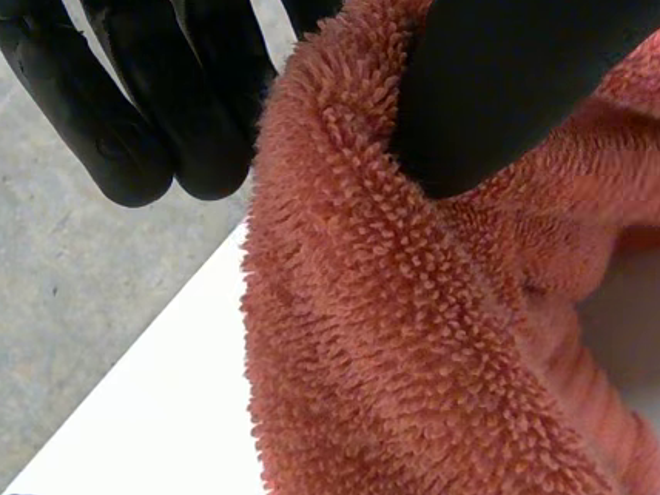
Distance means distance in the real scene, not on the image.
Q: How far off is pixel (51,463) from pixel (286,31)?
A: Estimated: 52.1 cm.
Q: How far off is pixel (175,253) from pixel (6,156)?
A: Estimated: 19.8 cm.
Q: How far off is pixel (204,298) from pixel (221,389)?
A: Estimated: 16.4 cm.
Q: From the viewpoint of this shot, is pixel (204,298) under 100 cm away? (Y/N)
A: Y
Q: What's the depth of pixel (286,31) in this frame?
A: Roughly 69.3 cm from the viewpoint.
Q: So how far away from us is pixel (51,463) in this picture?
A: Pixel (51,463) sits about 56.4 cm away.
